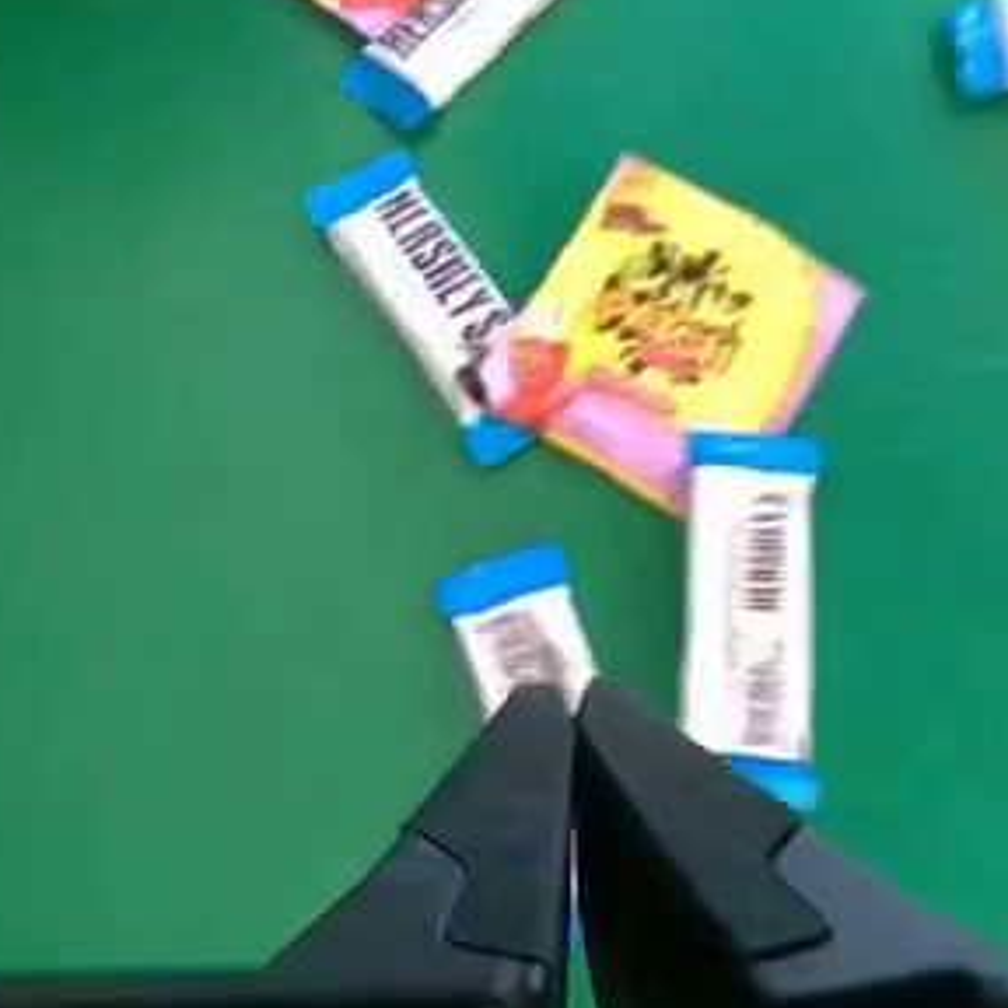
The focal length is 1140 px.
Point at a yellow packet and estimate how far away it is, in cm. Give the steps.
Pixel: (687, 313)
Edge pixels: (596, 468), (749, 213)
Size in the image = sqrt((749 - 596)^2 + (468 - 213)^2) = 297 px
Actual size: about 8.2 cm
Depth = focal length * actual size / size in the image = 1140 * 8.2 / 297 = 31.5 cm
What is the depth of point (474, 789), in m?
0.078
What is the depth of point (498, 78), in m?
0.335
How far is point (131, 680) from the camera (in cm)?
29.1
